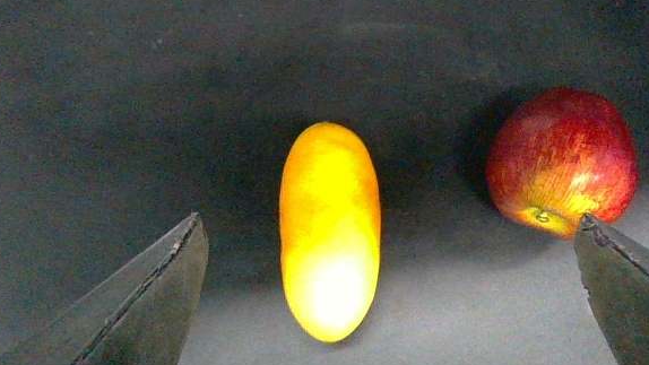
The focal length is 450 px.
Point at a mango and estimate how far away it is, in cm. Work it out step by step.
Position in the image: (330, 231)
Edge pixels: (330, 123), (330, 342)
Apparent size = 342 − 123 = 219 px
Physical size ≈ 11.5 cm
Distance from the camera = focal length × physical size / apparent size = 450 × 11.5 / 219 = 23.6 cm
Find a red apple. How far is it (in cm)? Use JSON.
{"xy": [562, 158], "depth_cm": 22.3}
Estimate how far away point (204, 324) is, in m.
0.260
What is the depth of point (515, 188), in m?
0.237
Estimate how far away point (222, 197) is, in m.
0.288
